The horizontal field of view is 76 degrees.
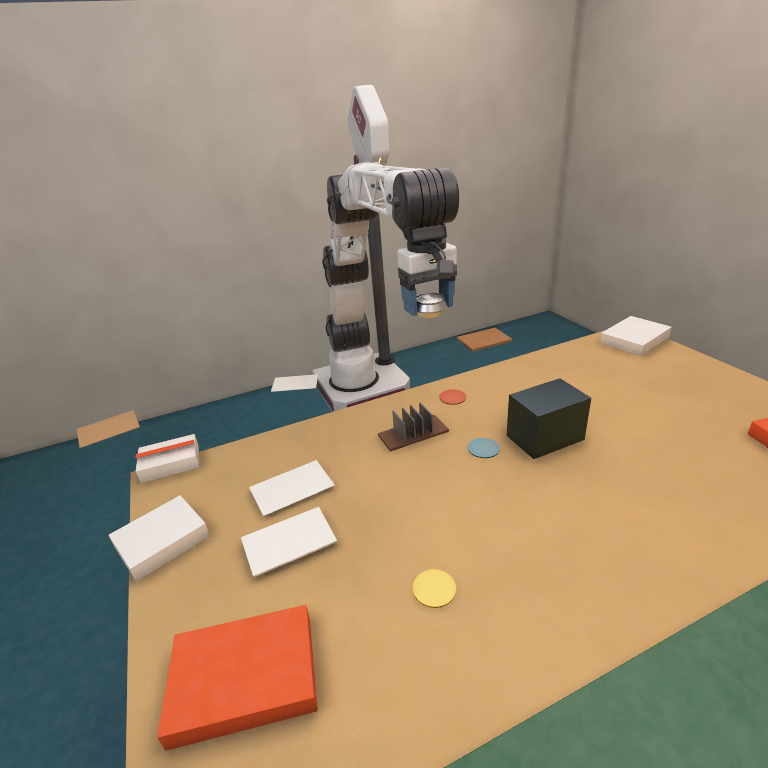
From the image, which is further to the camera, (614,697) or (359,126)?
(359,126)

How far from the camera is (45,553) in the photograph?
2.319 meters

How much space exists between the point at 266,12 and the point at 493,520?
274.6 centimetres

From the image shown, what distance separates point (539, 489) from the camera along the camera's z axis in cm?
140.0

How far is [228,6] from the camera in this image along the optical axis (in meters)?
2.477

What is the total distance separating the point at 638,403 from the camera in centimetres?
172.3

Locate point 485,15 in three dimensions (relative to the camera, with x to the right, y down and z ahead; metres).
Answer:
(0.615, -2.232, 2.991)

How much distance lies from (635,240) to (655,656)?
298.4cm

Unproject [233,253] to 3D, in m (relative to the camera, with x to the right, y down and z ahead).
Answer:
(-0.918, -0.796, 3.011)

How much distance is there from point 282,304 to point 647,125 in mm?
2515

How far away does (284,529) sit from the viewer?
1.316 meters

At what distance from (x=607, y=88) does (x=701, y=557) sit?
3140mm

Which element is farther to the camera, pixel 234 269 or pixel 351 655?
pixel 234 269

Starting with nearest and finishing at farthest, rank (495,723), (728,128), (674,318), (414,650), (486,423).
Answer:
(495,723), (414,650), (486,423), (728,128), (674,318)

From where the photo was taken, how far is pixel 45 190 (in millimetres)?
2507

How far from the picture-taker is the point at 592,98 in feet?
10.832

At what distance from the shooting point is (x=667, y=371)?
188.9 cm

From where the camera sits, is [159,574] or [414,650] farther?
[159,574]

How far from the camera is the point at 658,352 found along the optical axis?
2020 millimetres

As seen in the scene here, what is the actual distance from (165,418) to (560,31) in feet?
11.877

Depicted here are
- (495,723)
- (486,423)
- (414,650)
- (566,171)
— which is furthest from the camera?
(566,171)

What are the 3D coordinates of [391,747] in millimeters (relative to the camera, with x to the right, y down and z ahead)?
(13, 646, 878)

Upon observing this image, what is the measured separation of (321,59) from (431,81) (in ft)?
2.309
